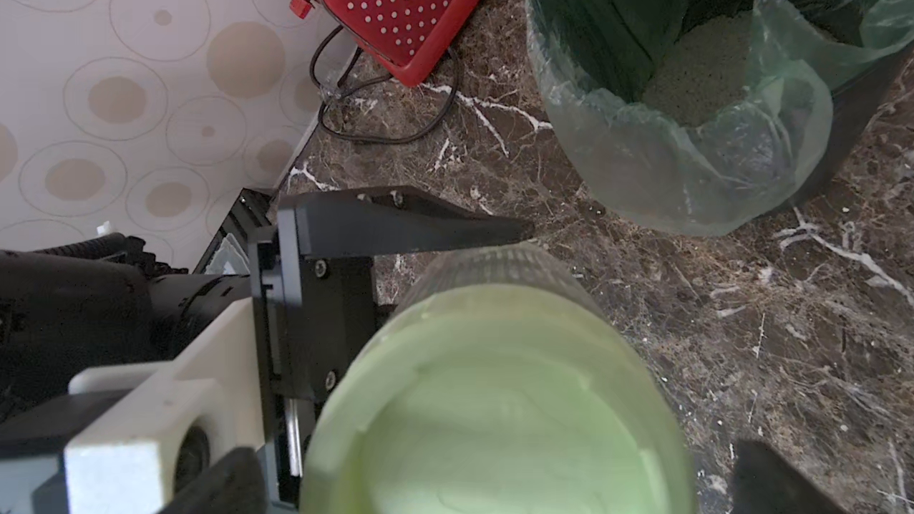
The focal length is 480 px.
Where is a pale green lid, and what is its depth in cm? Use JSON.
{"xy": [496, 502], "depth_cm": 9.6}
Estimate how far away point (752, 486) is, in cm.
8.6
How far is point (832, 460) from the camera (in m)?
0.359
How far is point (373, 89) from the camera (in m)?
0.677
